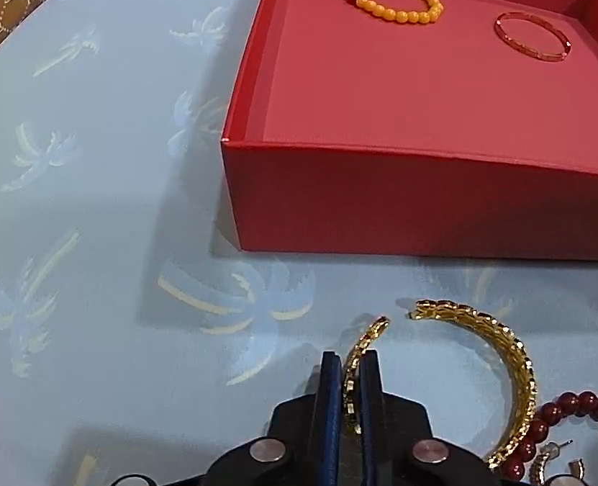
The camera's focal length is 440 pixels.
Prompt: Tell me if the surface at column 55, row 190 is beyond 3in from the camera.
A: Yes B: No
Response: A: Yes

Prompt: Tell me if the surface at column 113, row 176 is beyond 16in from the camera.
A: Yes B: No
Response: B: No

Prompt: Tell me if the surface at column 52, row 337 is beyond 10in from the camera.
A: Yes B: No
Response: B: No

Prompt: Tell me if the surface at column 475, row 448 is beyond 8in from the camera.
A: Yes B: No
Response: B: No

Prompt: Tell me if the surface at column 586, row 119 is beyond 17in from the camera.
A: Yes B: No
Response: B: No

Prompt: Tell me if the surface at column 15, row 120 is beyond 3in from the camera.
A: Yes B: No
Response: A: Yes

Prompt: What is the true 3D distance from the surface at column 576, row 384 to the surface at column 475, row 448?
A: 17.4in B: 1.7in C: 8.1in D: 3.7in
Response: B: 1.7in

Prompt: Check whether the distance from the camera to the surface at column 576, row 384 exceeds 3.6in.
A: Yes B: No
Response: A: Yes

